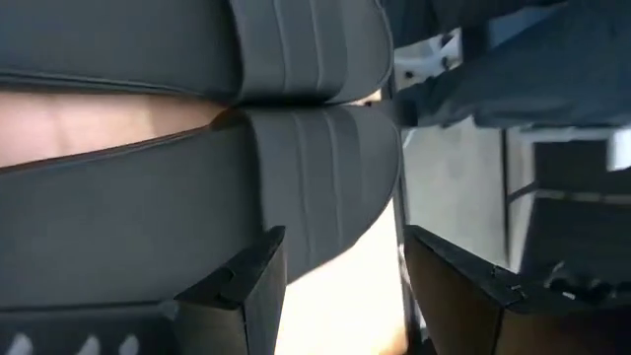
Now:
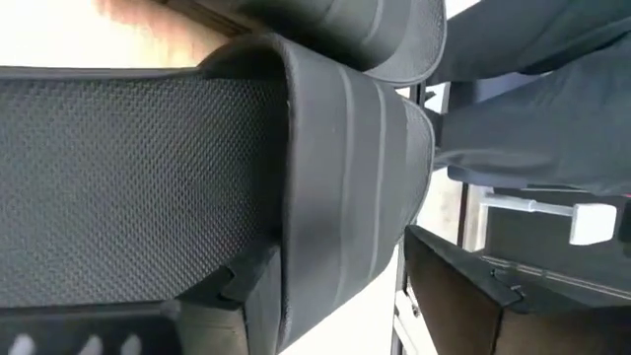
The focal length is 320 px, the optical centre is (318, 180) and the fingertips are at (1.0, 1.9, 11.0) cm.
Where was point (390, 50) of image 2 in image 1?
[339, 86]
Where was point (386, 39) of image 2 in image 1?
[332, 83]
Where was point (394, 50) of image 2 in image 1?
[343, 84]
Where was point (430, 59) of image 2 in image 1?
[384, 68]
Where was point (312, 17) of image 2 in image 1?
[275, 92]
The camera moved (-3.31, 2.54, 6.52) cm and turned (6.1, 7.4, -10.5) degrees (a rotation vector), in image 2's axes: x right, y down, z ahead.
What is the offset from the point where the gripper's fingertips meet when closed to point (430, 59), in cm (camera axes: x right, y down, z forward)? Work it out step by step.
In image 1: (384, 68)
Lens distortion: small
Without the rotation = (384, 68) rotated by (-6.1, -7.4, 10.5) degrees = (356, 116)
Parallax in x = 356 − 430 = -74 px
Pixels from centre = 356 − 318 = 38 px
Depth = (focal length × move right − pixels from centre × move ahead) / parallax = (320 × (-3.31) − 38 × 6.52) / (-74) = (-1059.2 − 247.76) / (-74) = -1306.96 / (-74) = 17.7 cm
Right of the camera = (x − centre x) × depth / focal length = (430 − 318) × 17.7 / 320 = 6.2 cm
Down from the camera = (y − centre y) × depth / focal length = (59 − 180) × 17.7 / 320 = -6.7 cm
From the fingertips = (right, down, depth) − fingertips = (6.2, -6.7, 17.7) − (1.0, 1.9, 11.0) = (5.2, -8.6, 6.7) cm
Between the fingers? no
